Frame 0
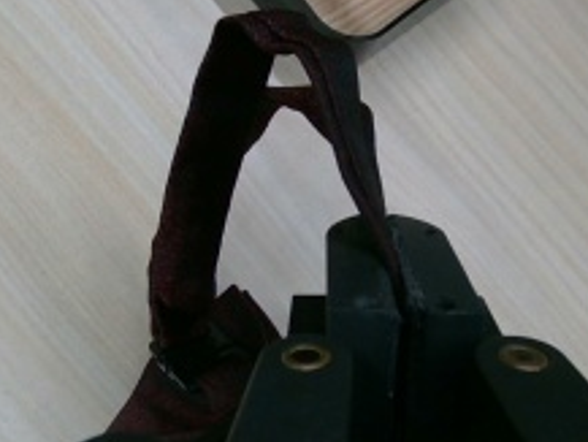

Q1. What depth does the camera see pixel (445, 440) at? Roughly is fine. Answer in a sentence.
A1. Pixel (445, 440) sits about 8 centimetres away.

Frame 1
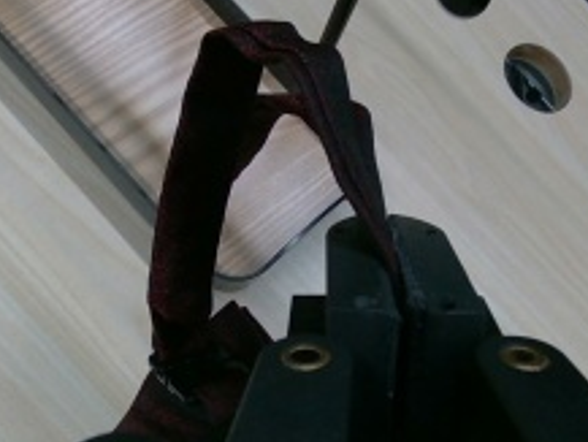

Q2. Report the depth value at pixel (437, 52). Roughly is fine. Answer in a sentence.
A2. Its depth is about 35 centimetres.

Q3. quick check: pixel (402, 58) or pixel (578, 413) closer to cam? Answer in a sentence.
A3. That would be pixel (578, 413).

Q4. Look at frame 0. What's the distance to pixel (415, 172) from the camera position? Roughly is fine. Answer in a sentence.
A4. The camera is 24 centimetres from pixel (415, 172).

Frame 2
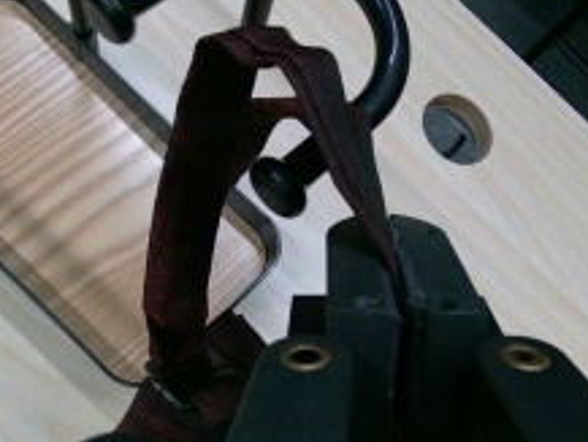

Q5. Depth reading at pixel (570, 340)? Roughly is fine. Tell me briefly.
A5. 34 centimetres, roughly.

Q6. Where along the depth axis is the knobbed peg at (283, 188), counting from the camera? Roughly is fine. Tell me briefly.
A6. About 10 centimetres from the camera.

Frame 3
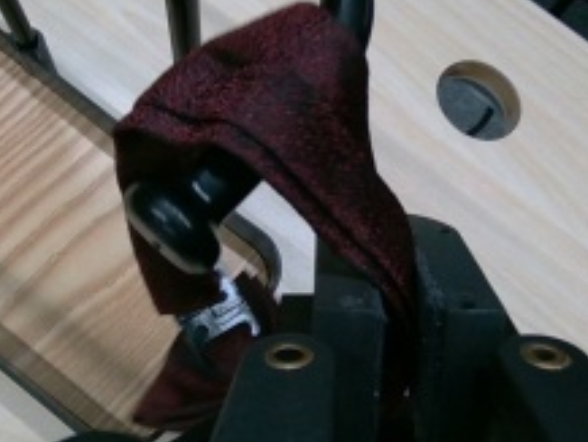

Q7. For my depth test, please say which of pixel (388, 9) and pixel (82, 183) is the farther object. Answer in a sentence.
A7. Pixel (388, 9) is deeper.

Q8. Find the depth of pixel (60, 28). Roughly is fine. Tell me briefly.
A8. About 29 centimetres from the camera.

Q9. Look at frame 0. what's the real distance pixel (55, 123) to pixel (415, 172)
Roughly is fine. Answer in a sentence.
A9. That's roughly 14 centimetres.

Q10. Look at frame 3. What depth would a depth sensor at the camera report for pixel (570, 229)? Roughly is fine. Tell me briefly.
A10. About 30 centimetres.

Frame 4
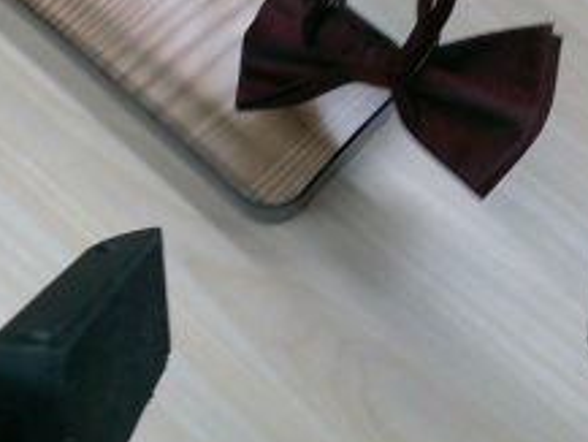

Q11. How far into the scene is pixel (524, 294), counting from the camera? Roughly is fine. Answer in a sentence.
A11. The camera is 26 centimetres from pixel (524, 294).

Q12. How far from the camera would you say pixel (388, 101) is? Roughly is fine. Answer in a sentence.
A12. I'd say 26 centimetres.

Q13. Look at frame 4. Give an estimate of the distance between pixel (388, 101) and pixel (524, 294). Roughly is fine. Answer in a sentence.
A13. That's roughly 11 centimetres.

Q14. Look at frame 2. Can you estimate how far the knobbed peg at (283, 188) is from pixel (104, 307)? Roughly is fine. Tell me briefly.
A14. 20 centimetres

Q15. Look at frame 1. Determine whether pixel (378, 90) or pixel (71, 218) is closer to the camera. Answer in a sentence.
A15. Pixel (71, 218) is closer.

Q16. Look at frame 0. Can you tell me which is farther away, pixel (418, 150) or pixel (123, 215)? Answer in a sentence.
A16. The farther one is pixel (418, 150).

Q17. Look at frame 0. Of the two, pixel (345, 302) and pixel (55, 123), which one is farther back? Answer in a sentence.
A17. Pixel (55, 123), it's more distant.

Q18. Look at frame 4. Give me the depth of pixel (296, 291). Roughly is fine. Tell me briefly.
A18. Roughly 26 centimetres from the viewpoint.

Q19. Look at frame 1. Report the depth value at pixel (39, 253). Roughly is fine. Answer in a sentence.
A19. I'd say 26 centimetres.

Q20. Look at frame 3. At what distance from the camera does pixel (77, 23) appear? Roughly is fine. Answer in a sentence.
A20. Pixel (77, 23) sits about 30 centimetres away.

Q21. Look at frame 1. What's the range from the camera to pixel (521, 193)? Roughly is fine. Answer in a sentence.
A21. Pixel (521, 193) sits about 34 centimetres away.

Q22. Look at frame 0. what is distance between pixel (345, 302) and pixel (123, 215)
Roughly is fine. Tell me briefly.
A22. Best guess: 15 centimetres.

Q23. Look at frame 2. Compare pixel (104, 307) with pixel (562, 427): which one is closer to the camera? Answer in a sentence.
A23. Pixel (562, 427) is closer to the camera.

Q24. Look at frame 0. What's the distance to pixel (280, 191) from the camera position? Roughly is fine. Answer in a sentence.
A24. It's 23 centimetres away.

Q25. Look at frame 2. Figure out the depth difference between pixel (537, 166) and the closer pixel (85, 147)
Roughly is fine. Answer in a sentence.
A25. It's 8 centimetres farther away.

